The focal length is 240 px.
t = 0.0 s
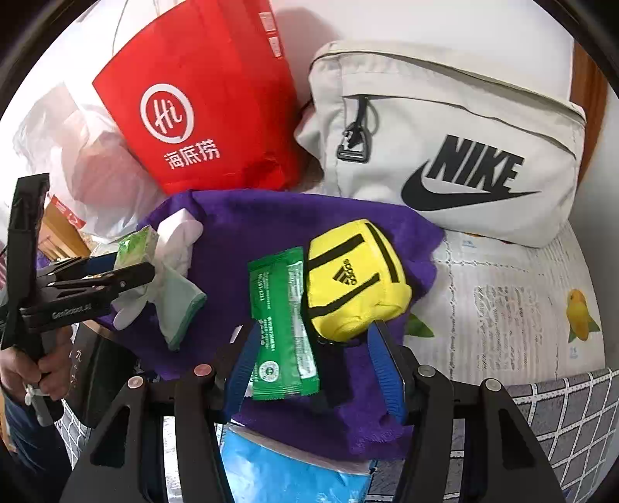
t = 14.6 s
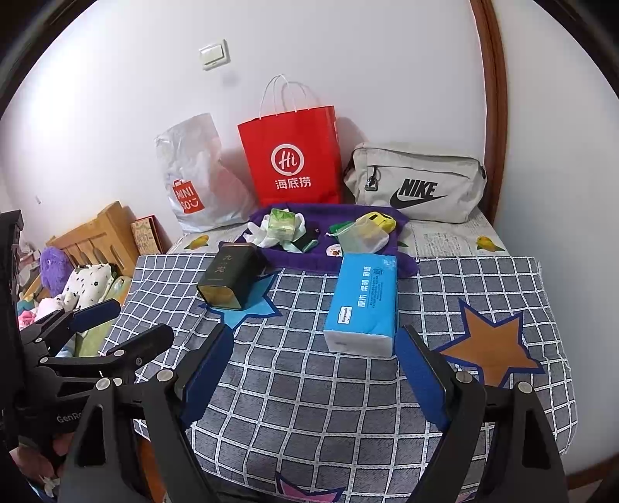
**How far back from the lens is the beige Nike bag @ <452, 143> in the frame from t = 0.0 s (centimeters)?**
15.3

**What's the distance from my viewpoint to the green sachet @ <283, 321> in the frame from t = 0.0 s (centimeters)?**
18.0

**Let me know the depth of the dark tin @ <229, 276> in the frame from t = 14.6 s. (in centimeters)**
38.3

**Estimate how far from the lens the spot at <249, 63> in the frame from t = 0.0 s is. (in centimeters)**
15.9

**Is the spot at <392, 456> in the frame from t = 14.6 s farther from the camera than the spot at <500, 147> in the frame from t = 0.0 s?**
yes

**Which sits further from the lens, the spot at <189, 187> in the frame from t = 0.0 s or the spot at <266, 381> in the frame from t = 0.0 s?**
spot at <189, 187> in the frame from t = 0.0 s

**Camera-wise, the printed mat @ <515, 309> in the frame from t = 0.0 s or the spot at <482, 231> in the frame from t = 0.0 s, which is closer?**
printed mat @ <515, 309> in the frame from t = 0.0 s

